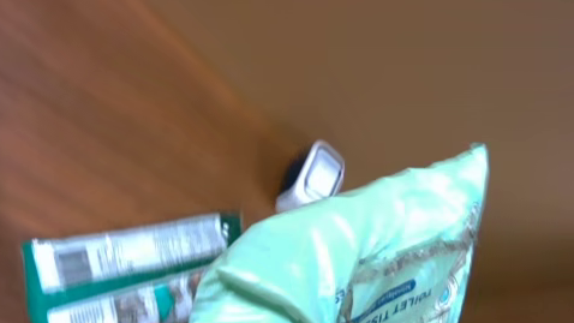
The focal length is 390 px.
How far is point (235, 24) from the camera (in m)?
0.59
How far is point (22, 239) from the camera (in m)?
0.40
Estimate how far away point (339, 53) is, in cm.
59.4
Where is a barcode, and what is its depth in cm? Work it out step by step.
Location: (72, 263)
Opposite edges: (71, 252), (77, 284)
Apparent size = sqrt((77 - 71)^2 + (284 - 252)^2) = 33 px
Actual size: about 3.4 cm
Depth = focal length * actual size / apparent size = 390 * 3.4 / 33 = 40.2 cm
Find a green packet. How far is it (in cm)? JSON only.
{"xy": [113, 280], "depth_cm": 43.6}
